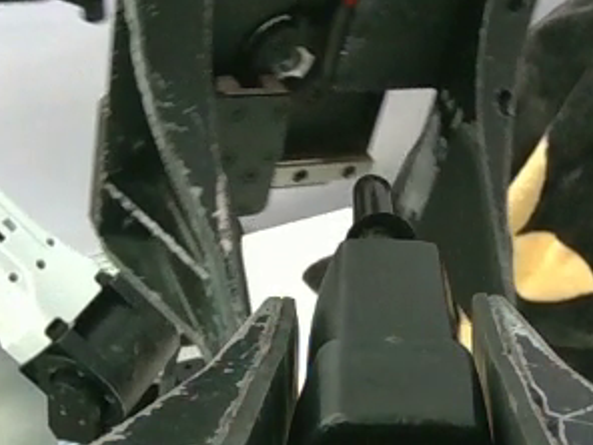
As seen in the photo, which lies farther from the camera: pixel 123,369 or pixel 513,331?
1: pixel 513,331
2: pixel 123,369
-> 2: pixel 123,369
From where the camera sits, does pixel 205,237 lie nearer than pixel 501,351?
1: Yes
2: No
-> 2: No
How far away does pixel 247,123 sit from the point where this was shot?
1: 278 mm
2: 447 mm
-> 1: 278 mm
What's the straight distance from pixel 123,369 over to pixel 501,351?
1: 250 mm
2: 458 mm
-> 2: 458 mm
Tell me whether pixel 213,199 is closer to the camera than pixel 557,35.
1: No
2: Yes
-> 2: Yes
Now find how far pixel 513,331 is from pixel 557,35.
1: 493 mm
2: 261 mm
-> 1: 493 mm
